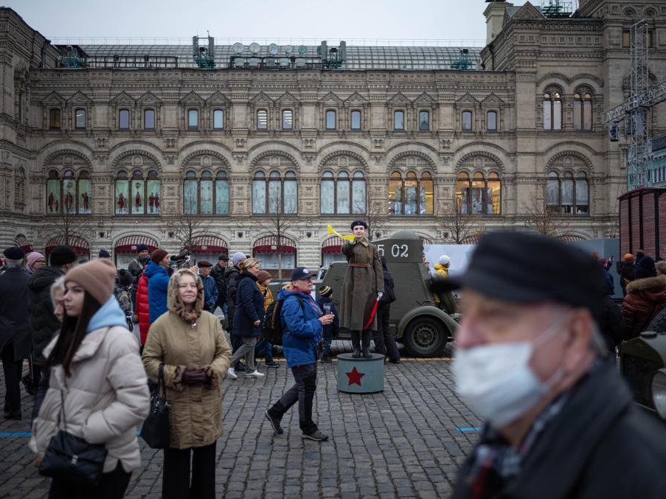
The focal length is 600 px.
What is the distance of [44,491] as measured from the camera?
17.1 feet

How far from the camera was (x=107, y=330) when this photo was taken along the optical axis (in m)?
3.34

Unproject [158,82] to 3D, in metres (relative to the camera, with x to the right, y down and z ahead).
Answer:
(-10.86, -10.45, 37.56)

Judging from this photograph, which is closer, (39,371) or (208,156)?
(39,371)

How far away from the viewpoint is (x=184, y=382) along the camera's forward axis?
4.25 meters

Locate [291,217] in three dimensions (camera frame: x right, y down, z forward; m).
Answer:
(-2.57, -2.02, 37.47)

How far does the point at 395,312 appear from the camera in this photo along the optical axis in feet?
41.0

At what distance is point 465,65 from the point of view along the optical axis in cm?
4466

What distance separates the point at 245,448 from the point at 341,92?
33.7m

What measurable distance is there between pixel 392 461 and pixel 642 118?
34157 mm

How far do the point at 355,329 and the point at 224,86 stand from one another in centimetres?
3133

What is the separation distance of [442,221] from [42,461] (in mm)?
35700

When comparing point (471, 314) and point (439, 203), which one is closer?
point (471, 314)

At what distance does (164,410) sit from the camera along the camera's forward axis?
4187 millimetres

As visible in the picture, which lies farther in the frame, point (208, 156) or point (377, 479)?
point (208, 156)

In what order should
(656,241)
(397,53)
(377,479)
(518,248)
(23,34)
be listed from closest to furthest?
(518,248), (377,479), (656,241), (23,34), (397,53)

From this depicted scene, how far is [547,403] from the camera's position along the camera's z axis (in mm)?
1484

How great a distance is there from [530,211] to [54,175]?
2977 centimetres

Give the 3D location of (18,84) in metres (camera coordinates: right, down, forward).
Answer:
(-19.16, -10.05, 36.61)

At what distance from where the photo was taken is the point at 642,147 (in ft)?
109

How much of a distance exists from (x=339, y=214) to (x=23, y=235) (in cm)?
1942

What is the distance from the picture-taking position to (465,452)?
6.22 meters

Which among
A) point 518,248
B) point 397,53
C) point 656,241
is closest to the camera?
point 518,248
